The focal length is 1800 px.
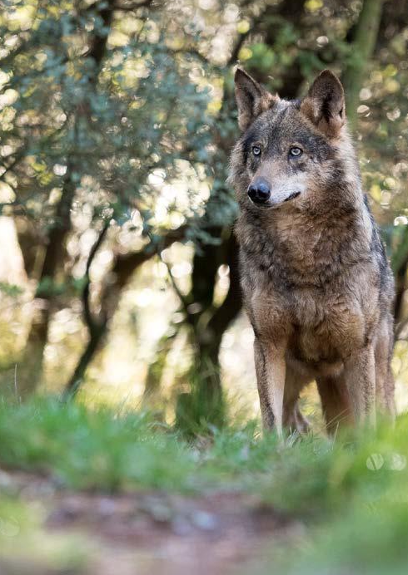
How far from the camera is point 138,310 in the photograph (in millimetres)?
28104

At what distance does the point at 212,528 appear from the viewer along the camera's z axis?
7680 millimetres

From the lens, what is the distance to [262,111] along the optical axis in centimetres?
1442

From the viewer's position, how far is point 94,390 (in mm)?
17955

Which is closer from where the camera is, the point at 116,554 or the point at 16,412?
the point at 116,554

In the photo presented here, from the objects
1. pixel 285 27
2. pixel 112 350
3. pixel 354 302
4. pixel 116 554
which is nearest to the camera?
pixel 116 554

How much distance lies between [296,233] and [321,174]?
481 mm

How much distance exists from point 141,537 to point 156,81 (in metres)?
11.7

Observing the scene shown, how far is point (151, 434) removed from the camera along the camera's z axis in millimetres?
11231

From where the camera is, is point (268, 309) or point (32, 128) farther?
point (32, 128)

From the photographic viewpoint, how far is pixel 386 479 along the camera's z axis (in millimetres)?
8257

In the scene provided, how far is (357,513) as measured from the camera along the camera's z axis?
7485 mm

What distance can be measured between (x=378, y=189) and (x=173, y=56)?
3.58 m

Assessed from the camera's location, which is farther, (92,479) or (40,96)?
(40,96)

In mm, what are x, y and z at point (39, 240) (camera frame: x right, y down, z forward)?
(-2456, -703, 26957)

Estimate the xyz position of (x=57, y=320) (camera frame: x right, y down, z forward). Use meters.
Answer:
(-2.27, 0.51, 28.00)

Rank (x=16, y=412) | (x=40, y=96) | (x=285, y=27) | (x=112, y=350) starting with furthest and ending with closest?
(x=112, y=350) → (x=285, y=27) → (x=40, y=96) → (x=16, y=412)

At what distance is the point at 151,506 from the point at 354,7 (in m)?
16.2

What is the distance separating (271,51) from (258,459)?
11.7 meters

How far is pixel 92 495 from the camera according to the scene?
8.02 meters

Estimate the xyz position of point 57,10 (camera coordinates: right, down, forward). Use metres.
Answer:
(-1.49, -2.82, 18.32)

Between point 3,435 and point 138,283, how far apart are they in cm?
1945

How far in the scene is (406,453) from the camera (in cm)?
862
